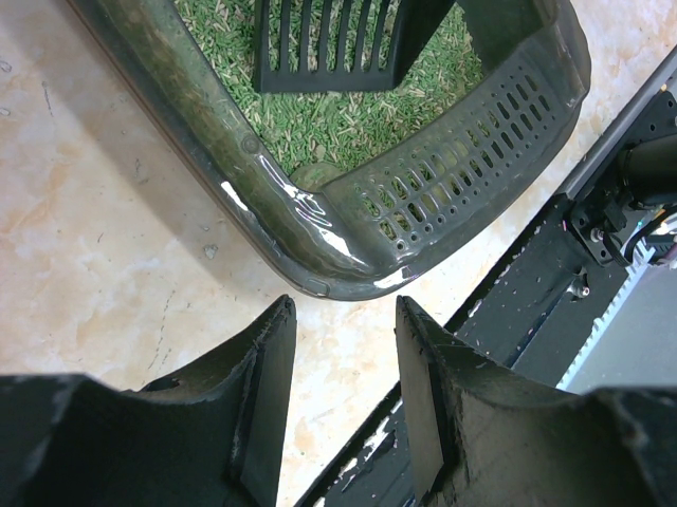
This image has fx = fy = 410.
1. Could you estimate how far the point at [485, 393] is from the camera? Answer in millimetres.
67
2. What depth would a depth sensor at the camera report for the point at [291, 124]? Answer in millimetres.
257
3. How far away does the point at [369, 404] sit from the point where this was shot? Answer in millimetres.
302
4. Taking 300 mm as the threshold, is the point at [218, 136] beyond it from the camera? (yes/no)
No.
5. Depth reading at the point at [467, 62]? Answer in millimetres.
315
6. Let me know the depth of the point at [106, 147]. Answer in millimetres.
236
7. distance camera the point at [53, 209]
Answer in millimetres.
227
